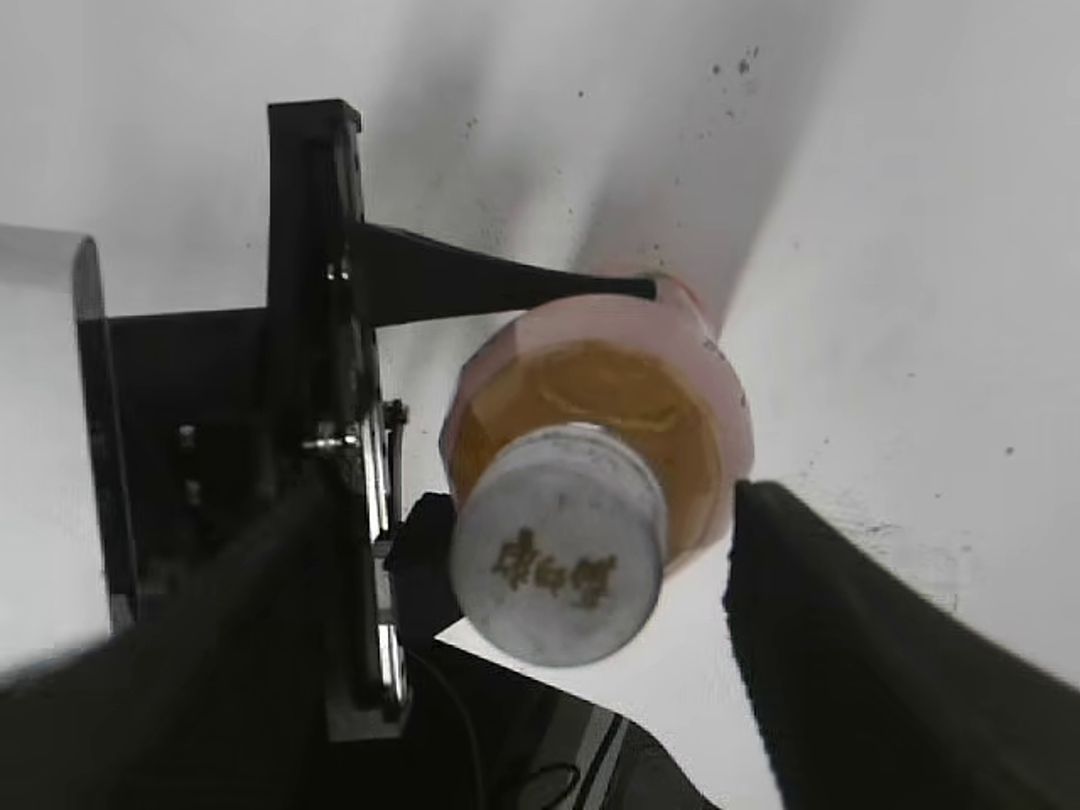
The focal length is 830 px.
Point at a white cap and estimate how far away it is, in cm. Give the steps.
Pixel: (561, 539)
Edge pixels: (558, 426), (558, 665)
Size in pixels = 665 - 426 = 239 px
True size ~ 3.4 cm
Depth = focal length * true size / size in pixels = 830 * 3.4 / 239 = 11.8 cm
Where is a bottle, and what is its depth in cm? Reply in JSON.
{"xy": [598, 448], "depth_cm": 12.1}
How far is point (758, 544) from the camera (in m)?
0.10
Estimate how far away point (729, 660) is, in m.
0.35
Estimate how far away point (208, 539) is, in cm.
18.1
